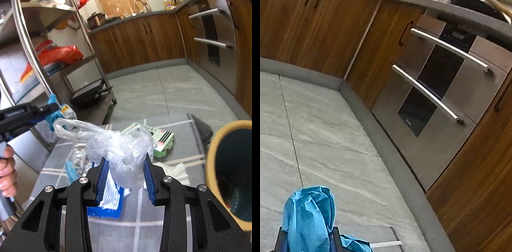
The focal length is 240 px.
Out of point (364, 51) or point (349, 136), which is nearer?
point (349, 136)

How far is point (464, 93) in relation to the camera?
856mm

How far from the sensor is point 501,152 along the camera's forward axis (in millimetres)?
691

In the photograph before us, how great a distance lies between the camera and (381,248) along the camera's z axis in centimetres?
36.9

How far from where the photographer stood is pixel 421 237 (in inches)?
32.66

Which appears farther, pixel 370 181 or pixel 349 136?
pixel 349 136

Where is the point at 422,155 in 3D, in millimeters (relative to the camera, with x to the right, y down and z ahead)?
(146, 108, 956)

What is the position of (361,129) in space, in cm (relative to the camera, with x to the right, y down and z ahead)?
(-13.8, 2.3, 133.7)

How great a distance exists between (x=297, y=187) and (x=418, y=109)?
1.943ft

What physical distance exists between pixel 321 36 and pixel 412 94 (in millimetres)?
754

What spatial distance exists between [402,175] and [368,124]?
1.332 feet

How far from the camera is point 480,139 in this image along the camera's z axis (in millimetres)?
759

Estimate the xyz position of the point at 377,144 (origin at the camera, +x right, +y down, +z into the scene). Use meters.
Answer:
(-0.041, 0.091, 1.216)

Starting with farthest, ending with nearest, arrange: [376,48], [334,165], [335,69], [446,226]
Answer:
[335,69], [376,48], [334,165], [446,226]

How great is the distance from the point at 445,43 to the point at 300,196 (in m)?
0.94

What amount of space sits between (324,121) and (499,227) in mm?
928

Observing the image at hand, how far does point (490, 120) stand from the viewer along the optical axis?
747mm

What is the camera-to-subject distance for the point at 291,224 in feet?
0.31

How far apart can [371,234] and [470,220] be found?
0.45 meters

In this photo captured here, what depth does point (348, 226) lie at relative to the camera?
37.1 centimetres

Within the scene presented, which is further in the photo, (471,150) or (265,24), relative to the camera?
(265,24)

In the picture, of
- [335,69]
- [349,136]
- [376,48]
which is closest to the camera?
[349,136]

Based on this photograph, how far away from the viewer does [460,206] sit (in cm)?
75.3
